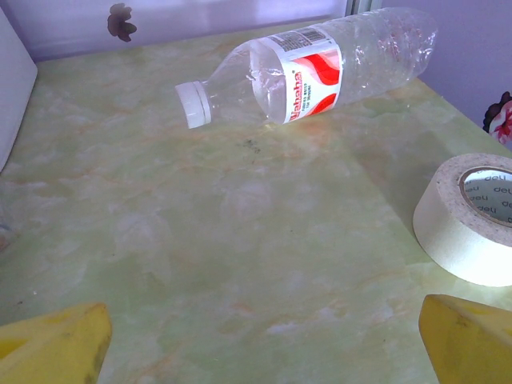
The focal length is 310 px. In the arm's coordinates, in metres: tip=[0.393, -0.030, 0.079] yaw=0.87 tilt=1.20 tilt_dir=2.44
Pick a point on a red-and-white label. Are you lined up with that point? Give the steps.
Red-and-white label: pixel (308, 52)
Going straight down, the gripper lands at: (268, 373)
Error right in the image ≈ 0.037 m
Error up in the image ≈ 0.187 m
Image right, in the arm's axes = (cos(yaw), sin(yaw)) = (cos(0.87), sin(0.87)) = (0.645, 0.764)
Image up, in the arm's axes = (-sin(yaw), cos(yaw)) = (-0.764, 0.645)
Move = error right · image right + error up · image up = 0.037 · (0.645, 0.764) + 0.187 · (-0.764, 0.645) = (-0.119, 0.149) m
Goal = tip + move = (0.393, -0.030) + (-0.119, 0.149) = (0.274, 0.119) m
Length of the move = √((-0.119)² + 0.149²) = 0.191 m
Lined up (within 0.02 m)? 0.191 ≥ 0.02, so no
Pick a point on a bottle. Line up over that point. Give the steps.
Bottle: pixel (282, 78)
Going straight down, the gripper lands at: (268, 373)
Error right in the image ≈ 0.017 m
Error up in the image ≈ 0.171 m
Image right, in the arm's axes = (cos(yaw), sin(yaw)) = (cos(0.87), sin(0.87)) = (0.645, 0.764)
Image up, in the arm's axes = (-sin(yaw), cos(yaw)) = (-0.764, 0.645)
Move = error right · image right + error up · image up = 0.017 · (0.645, 0.764) + 0.171 · (-0.764, 0.645) = (-0.120, 0.123) m
Goal = tip + move = (0.393, -0.030) + (-0.120, 0.123) = (0.273, 0.093) m
Length of the move = √((-0.120)² + 0.123²) = 0.172 m
Lined up before moving (within 0.02 m)? 0.172 ≥ 0.02, so no
